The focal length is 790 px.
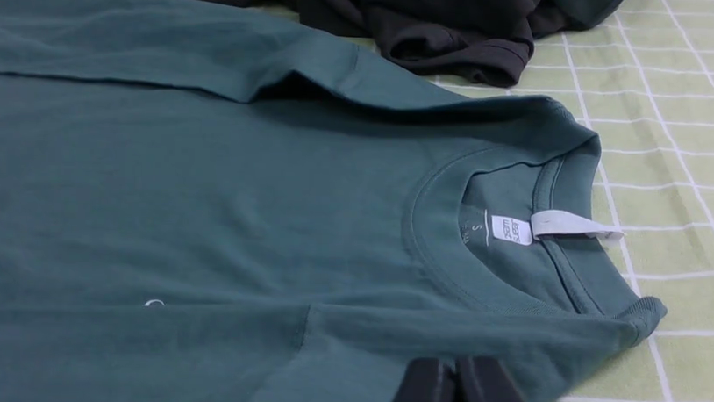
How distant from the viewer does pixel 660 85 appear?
539 mm

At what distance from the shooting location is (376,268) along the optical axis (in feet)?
1.17

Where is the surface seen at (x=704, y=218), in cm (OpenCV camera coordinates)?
(18.3, 0.9, 40.7)

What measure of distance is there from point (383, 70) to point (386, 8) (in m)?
0.13

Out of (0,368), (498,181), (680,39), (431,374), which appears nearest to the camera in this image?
(431,374)

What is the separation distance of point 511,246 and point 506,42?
23.0 centimetres

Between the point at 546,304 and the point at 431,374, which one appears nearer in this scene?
the point at 431,374

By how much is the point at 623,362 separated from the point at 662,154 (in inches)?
7.18

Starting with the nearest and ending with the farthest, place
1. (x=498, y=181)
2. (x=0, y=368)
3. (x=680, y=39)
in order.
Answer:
(x=0, y=368) → (x=498, y=181) → (x=680, y=39)

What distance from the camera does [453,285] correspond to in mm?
345

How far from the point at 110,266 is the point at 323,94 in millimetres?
184

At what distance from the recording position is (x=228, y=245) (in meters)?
0.37

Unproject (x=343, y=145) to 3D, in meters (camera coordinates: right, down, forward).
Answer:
(-0.007, -0.031, 0.442)

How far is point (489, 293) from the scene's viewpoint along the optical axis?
0.34 meters

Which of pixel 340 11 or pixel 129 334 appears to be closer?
pixel 129 334

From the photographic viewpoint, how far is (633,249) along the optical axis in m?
0.39

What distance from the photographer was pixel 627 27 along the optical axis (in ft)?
2.05

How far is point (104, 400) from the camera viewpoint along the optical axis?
0.974ft

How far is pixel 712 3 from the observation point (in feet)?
2.17

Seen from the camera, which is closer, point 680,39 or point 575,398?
point 575,398

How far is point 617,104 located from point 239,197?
0.27 metres

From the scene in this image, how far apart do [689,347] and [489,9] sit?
30.7 centimetres

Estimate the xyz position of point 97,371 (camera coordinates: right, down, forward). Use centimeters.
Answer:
(-9.6, 6.4, 30.7)
